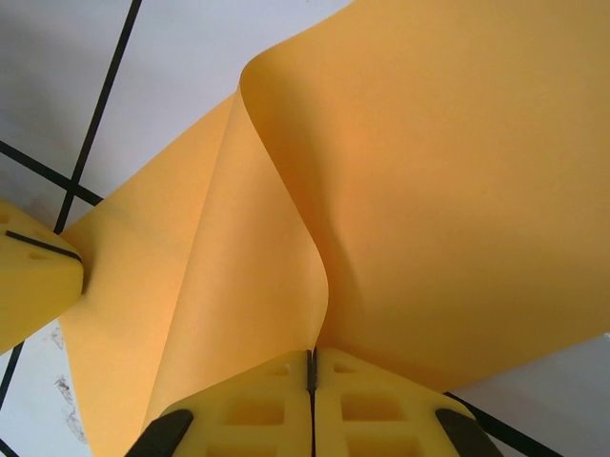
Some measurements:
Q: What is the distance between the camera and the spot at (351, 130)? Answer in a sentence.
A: The depth of the spot at (351, 130) is 9.4 centimetres.
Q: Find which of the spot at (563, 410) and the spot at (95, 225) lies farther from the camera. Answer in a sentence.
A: Of the spot at (563, 410) and the spot at (95, 225), the more distant from the viewpoint is the spot at (95, 225).
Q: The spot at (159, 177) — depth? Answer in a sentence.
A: From where the picture was taken, the spot at (159, 177) is about 11.6 centimetres away.
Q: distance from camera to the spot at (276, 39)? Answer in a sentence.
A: As far as I can tell, the spot at (276, 39) is 10.3 centimetres from the camera.
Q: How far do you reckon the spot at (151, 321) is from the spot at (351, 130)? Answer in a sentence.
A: The spot at (151, 321) and the spot at (351, 130) sit about 8.2 centimetres from each other.
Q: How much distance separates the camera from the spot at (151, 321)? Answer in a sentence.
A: The depth at the spot at (151, 321) is 11.5 centimetres.
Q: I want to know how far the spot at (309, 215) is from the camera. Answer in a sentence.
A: As far as I can tell, the spot at (309, 215) is 9.6 centimetres from the camera.
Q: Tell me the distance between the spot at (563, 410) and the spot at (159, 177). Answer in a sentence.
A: Measured point to point, the spot at (563, 410) and the spot at (159, 177) are 12.0 centimetres apart.
